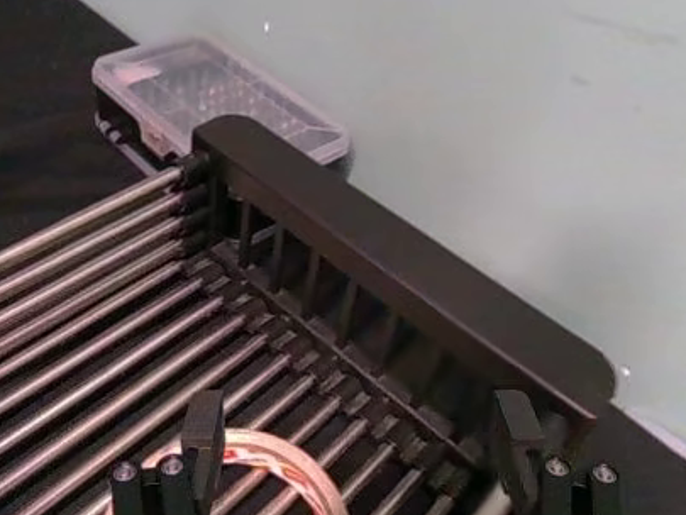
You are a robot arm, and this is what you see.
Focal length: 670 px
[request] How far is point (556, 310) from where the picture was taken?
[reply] 361 mm.
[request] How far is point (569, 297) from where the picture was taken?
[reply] 350 mm.
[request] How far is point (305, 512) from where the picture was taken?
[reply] 277 mm.
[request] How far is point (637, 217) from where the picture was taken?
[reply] 301 mm.
